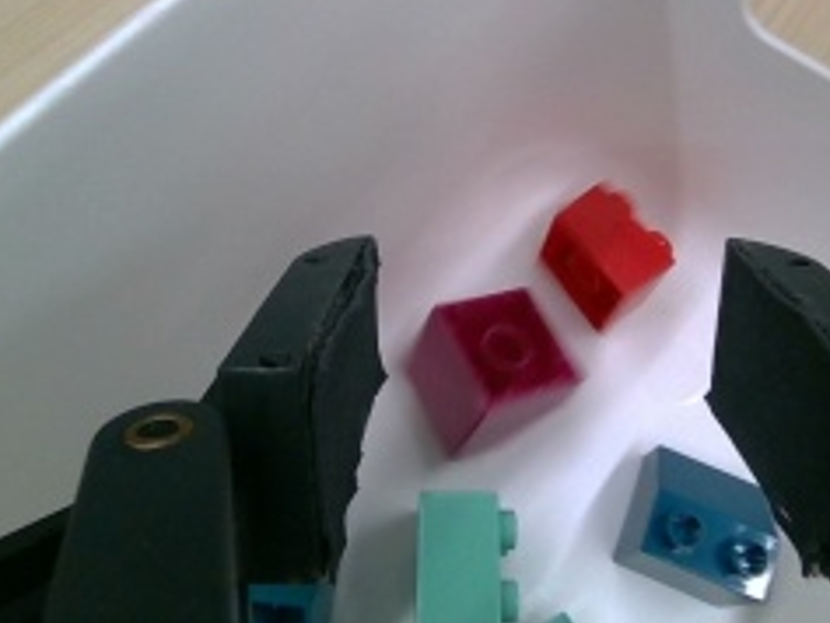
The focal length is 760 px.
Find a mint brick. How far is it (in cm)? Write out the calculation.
Pixel: (471, 561)
Opposite edges: (418, 565), (502, 565)
Apparent size = 502 - 418 = 84 px
True size ≈ 1.9 cm
Depth = focal length × true size / apparent size = 760 × 1.9 / 84 = 17.2 cm
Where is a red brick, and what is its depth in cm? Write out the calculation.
Pixel: (611, 253)
Opposite edges: (565, 211), (638, 292)
Apparent size = √((638 - 565)² + (292 - 211)²) = 109 px
True size ≈ 3.1 cm
Depth = focal length × true size / apparent size = 760 × 3.1 / 109 = 21.6 cm
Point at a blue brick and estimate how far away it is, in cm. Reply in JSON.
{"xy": [698, 526], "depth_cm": 18.2}
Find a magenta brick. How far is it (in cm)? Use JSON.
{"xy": [499, 365], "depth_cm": 19.1}
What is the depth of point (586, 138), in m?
0.224
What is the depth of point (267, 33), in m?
0.112
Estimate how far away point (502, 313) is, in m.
0.199
